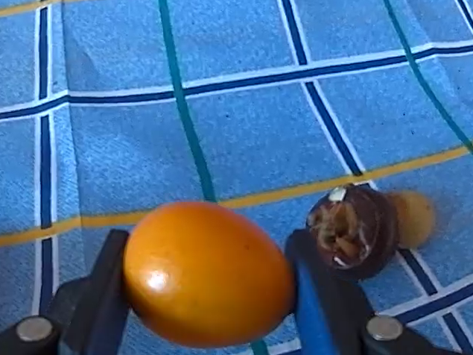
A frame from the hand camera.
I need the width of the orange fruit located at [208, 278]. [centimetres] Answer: Probably around 3.9 centimetres.
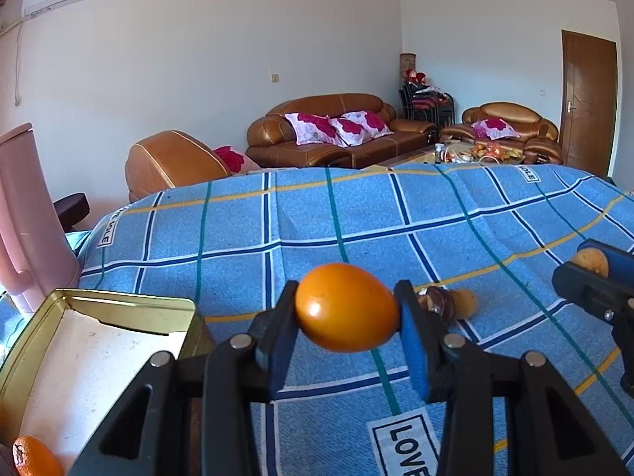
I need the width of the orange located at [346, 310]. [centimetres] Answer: Probably around 3.9 centimetres.
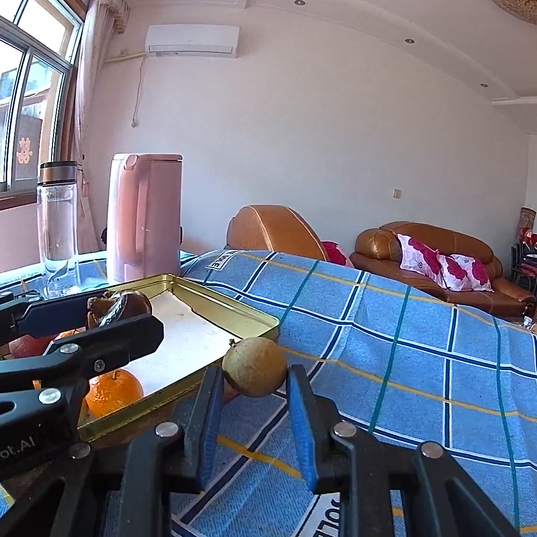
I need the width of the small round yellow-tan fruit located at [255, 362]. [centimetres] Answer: Probably around 2.6 centimetres.
